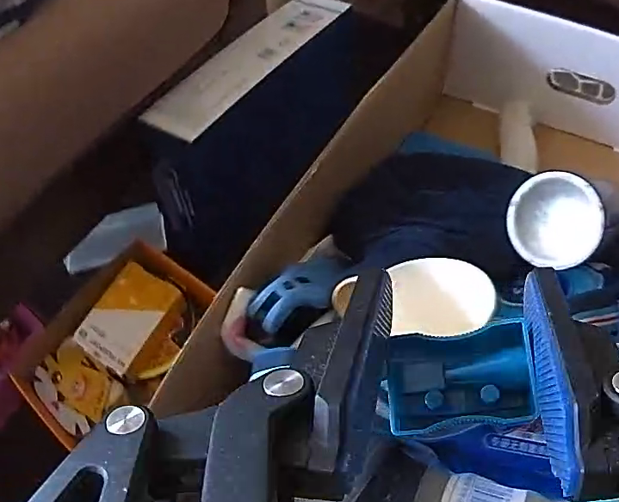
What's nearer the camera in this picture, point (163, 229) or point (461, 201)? point (461, 201)
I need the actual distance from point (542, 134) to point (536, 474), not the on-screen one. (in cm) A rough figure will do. 33
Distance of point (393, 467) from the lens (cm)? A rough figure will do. 21
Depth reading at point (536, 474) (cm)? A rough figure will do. 19
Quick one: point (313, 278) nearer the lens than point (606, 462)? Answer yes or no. no
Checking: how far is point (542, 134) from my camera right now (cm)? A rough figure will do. 43
